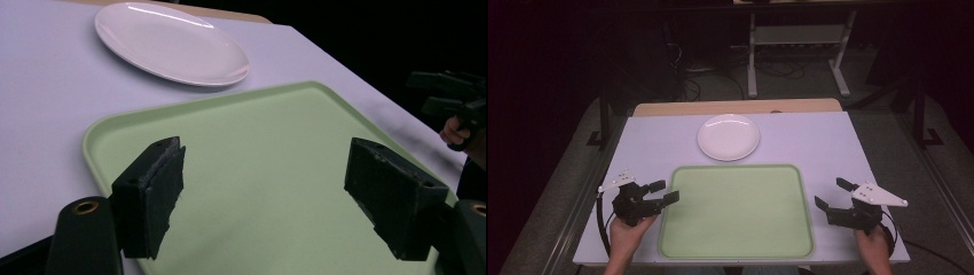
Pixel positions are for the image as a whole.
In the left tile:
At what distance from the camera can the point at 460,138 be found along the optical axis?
0.373m

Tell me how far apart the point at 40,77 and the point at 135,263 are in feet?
0.626

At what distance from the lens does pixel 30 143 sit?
0.177 meters

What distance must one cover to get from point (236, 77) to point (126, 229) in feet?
0.936

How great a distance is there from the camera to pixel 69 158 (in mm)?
180

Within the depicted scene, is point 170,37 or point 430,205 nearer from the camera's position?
point 430,205

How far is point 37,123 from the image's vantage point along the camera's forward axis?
0.190m

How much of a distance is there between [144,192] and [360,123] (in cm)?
40.2

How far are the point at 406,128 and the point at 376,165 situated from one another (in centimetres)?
47.5

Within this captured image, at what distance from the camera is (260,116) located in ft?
1.010

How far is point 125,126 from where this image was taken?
21.1cm

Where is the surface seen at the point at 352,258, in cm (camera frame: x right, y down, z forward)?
(9.5, 10.5, 21.5)

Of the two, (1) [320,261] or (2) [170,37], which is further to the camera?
(2) [170,37]

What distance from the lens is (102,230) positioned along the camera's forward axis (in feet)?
0.182

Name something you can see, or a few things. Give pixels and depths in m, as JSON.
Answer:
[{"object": "plate", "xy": [171, 44], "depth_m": 0.349}, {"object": "tray", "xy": [114, 130], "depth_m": 0.204}]

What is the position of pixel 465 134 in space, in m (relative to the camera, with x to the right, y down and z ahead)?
(0.330, -0.005, 0.366)

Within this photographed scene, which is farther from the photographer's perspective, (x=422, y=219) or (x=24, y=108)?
(x=24, y=108)

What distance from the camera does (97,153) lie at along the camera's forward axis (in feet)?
0.611
